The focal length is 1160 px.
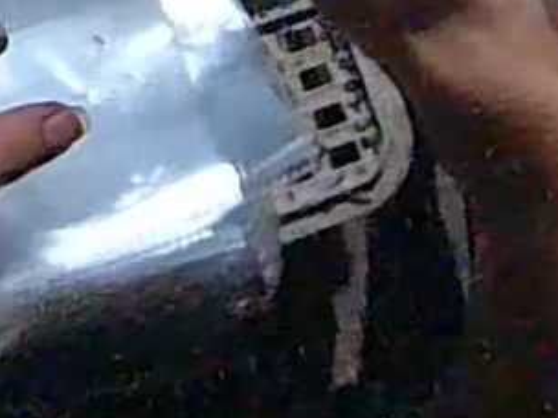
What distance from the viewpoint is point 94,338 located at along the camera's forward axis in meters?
0.485

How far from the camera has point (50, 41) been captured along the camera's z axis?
1.620 ft

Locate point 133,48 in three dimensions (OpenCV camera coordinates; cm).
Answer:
(-6.4, -7.0, 50.4)

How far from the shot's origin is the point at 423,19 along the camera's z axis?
0.301 metres

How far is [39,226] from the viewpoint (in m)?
0.491

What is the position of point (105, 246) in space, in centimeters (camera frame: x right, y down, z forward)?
(-7.4, 1.6, 49.2)

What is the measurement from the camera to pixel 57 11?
1.614 feet

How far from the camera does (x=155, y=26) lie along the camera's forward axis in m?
0.504

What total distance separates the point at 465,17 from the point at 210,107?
0.751 feet

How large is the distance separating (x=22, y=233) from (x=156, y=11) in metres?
0.113

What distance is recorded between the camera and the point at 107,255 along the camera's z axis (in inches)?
19.36

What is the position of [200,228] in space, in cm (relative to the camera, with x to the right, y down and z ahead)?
(-3.3, 0.8, 49.4)

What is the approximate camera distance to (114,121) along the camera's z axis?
0.506 meters

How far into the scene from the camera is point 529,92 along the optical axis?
0.306m
